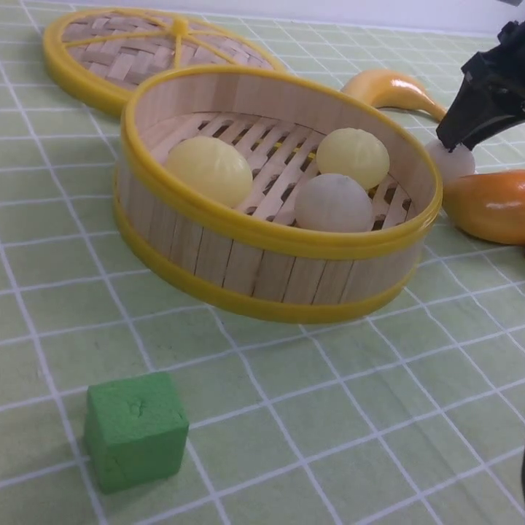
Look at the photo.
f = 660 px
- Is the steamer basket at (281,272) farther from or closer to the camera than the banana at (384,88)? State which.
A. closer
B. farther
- A
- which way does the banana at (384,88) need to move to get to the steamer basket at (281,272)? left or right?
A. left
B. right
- A
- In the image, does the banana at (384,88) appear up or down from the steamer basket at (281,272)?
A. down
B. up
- B
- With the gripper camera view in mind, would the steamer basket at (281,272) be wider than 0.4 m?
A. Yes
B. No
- B
